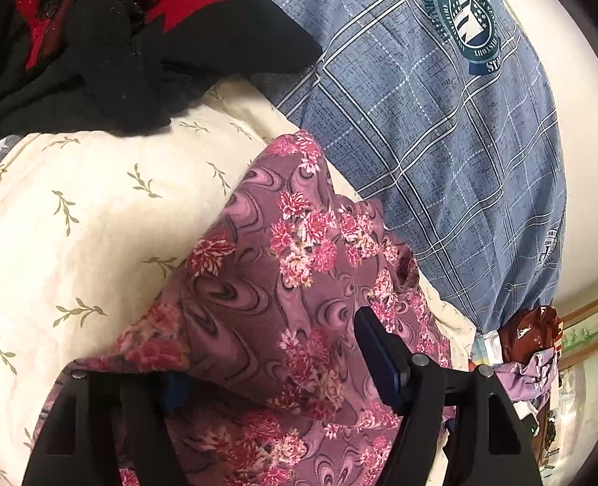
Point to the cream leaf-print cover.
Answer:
[75, 232]

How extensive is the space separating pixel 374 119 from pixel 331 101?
0.177ft

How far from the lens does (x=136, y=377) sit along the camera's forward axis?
2.33 inches

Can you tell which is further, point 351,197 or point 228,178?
point 351,197

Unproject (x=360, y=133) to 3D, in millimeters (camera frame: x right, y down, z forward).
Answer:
(71, -124, 254)

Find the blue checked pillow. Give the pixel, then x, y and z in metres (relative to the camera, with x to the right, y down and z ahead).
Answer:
(434,152), at (0.178, -0.118, 0.269)

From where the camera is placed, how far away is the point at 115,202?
100 mm

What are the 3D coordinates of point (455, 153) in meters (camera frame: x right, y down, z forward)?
(0.216, -0.123, 0.271)

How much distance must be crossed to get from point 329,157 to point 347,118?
0.052 m

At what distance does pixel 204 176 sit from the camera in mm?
148

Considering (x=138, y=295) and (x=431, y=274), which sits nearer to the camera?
(x=138, y=295)

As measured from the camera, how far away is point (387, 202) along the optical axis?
30.8 cm

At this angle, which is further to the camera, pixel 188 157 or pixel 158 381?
pixel 188 157

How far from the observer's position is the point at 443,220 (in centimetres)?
32.6

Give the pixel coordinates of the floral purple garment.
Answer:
[278,287]

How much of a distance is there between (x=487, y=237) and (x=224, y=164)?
437 millimetres

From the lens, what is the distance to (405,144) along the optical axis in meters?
0.263

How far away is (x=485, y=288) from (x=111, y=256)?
0.612m

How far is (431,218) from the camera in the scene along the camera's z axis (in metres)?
0.324

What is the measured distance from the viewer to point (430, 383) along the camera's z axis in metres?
0.064
